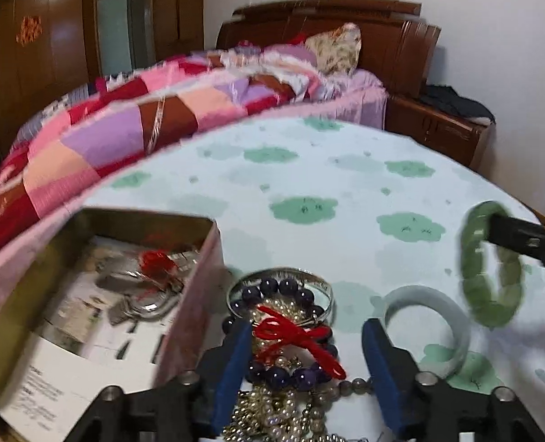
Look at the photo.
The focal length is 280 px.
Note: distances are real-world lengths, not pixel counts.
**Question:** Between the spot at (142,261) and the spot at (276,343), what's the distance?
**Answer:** 0.107 m

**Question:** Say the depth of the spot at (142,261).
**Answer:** 0.177 m

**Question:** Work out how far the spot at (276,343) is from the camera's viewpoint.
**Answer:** 0.139 m

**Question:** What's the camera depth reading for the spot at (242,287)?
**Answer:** 0.188 m

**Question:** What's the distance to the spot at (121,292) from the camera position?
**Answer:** 0.185 m

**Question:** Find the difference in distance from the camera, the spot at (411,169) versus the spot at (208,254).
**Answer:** 0.148 m

